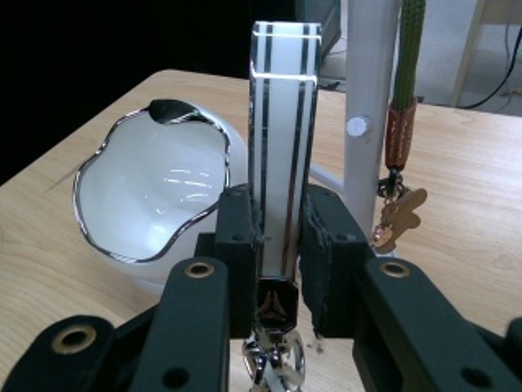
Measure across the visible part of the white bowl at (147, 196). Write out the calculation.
Real size ≈ 12.5 cm
Edge pixels: (103, 252), (215, 113)
Size in the image = √((215 - 103)² + (252 - 113)²) = 179 px
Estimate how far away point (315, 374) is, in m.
0.222
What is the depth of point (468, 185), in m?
0.307
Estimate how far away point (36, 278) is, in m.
0.317
